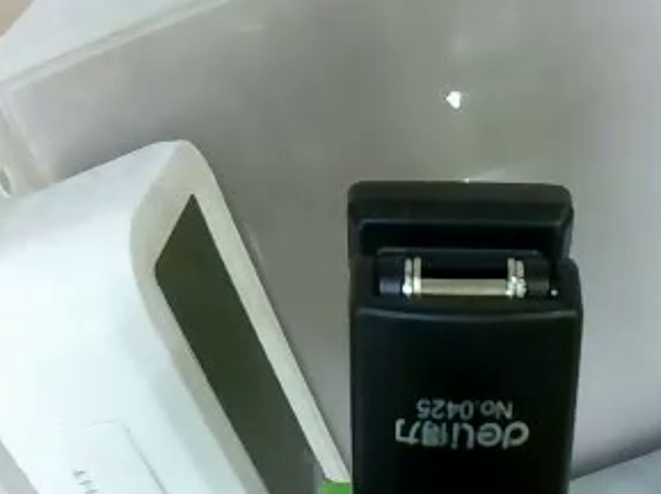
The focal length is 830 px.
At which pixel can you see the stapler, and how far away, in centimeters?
(467, 451), 9.5 centimeters

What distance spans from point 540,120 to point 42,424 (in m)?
0.14

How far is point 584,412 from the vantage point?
0.818 ft

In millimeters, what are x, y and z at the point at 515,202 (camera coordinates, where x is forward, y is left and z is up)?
(101, -23, 6)

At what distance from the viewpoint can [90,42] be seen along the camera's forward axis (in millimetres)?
214

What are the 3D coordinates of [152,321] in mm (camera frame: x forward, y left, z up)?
(156, 34, -14)

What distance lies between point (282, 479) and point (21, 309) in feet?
0.25

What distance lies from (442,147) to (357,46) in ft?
0.11

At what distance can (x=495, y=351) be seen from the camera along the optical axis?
0.09 m

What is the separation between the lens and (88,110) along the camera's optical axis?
0.730 ft

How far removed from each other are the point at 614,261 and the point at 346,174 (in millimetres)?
79

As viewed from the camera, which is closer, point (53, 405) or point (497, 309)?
point (497, 309)

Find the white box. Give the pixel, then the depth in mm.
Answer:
(101,383), 161 mm

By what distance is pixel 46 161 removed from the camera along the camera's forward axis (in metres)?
0.23

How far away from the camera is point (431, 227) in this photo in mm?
101

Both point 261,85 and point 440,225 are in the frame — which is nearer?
point 440,225

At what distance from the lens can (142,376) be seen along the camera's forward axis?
160 millimetres

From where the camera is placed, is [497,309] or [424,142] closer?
[497,309]

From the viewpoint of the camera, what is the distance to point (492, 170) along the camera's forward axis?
0.22 m
